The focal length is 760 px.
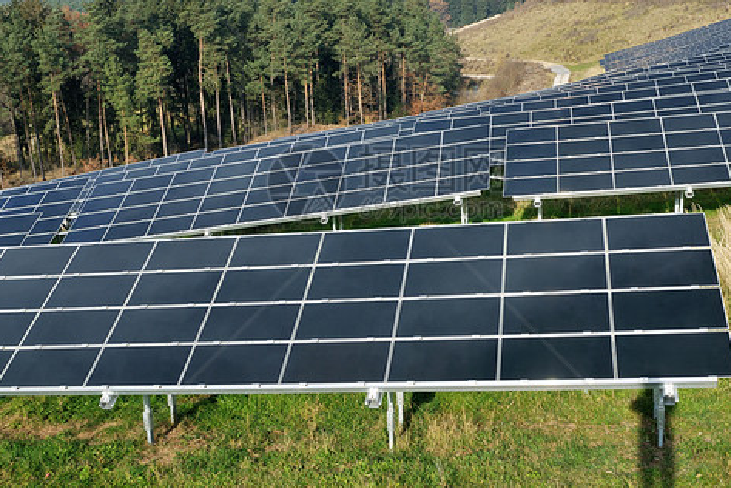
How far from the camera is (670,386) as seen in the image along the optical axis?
9.75 meters

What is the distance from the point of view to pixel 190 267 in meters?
13.9

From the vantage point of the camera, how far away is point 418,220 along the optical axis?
22.3 metres

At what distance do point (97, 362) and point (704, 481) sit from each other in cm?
898

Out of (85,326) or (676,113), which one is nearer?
(85,326)

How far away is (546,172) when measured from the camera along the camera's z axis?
1994 centimetres

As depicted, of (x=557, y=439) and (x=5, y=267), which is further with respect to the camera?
(x=5, y=267)

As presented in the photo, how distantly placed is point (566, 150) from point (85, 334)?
13536 millimetres

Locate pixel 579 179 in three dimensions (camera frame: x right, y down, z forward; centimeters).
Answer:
(549, -165, 1931)

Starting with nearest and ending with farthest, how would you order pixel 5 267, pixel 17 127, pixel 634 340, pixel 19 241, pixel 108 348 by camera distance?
pixel 634 340, pixel 108 348, pixel 5 267, pixel 19 241, pixel 17 127

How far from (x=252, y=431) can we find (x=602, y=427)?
5.64m

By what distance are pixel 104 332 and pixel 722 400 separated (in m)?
9.96

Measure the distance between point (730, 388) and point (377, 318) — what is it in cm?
582

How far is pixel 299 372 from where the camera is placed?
36.7 feet

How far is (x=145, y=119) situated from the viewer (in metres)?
63.5

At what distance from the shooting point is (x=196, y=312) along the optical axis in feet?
41.9

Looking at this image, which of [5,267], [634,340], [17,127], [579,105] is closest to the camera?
[634,340]

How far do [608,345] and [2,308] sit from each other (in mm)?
10360

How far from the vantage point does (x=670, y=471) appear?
1046 cm

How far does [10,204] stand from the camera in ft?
87.9

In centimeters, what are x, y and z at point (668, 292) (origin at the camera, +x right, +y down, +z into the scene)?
(434, 69, 1085)

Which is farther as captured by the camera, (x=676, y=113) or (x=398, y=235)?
(x=676, y=113)

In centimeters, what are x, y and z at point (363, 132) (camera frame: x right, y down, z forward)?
(-9, -471, 3170)
